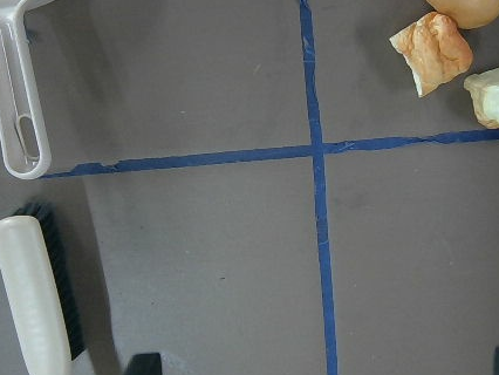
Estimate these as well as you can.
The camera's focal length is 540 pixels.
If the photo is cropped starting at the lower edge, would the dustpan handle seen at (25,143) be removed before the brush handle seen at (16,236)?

no

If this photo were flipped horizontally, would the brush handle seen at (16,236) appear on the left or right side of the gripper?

right

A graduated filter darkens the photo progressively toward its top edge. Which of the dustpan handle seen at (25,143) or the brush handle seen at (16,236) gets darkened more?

the dustpan handle

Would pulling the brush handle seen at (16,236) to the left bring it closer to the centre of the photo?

no

